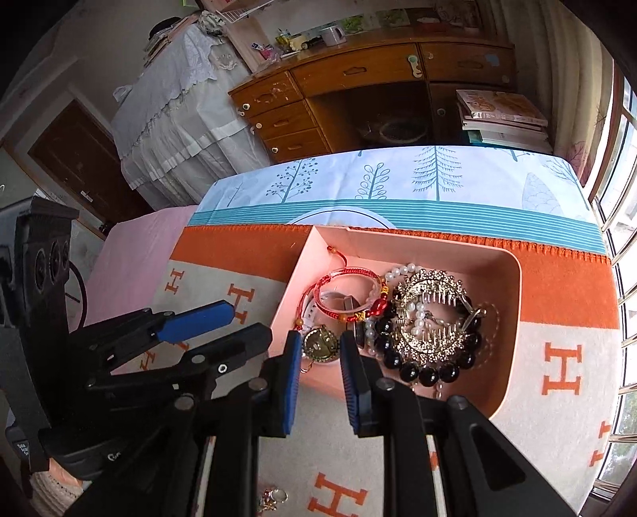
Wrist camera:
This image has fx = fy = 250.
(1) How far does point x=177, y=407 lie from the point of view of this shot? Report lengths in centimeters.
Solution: around 6.2cm
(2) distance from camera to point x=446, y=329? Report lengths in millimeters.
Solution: around 168mm
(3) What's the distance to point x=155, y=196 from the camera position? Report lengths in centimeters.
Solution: around 175.0cm
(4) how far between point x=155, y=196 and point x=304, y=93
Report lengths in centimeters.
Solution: around 170.2cm
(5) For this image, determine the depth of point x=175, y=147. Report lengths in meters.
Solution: around 1.132m
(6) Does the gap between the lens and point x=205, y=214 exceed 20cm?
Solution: yes
